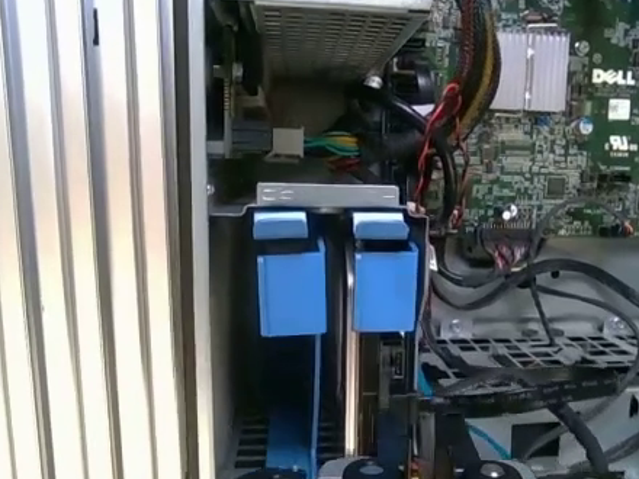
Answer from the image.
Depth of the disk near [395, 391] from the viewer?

19.3 cm, roughly.

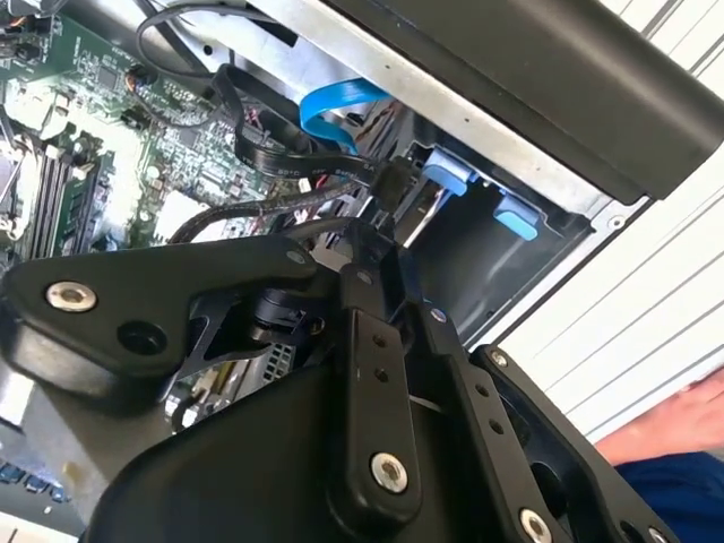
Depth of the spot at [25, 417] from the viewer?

6.7 cm, roughly.

